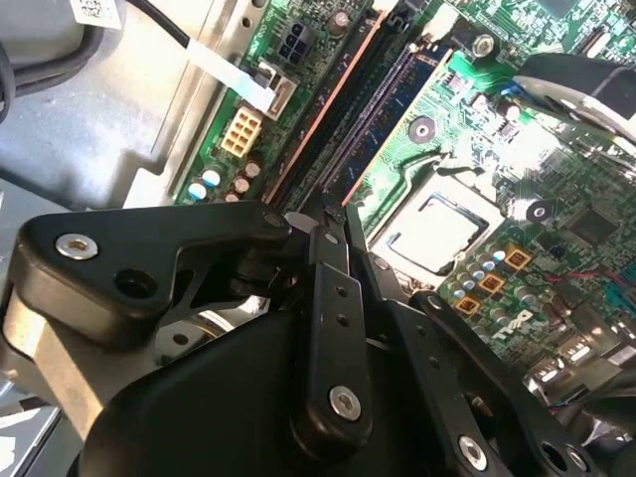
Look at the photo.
Which sits further from the lens, the point at 506,414 or the point at 442,239? The point at 442,239.
The point at 545,334 further away than the point at 27,128? True or false? True.
Any idea how far the point at 506,414 is from the point at 217,33? Measure in cm. About 17.3 centimetres.
Which one is closer to the lens, the point at 351,292 or the point at 330,89, in this image? The point at 351,292.
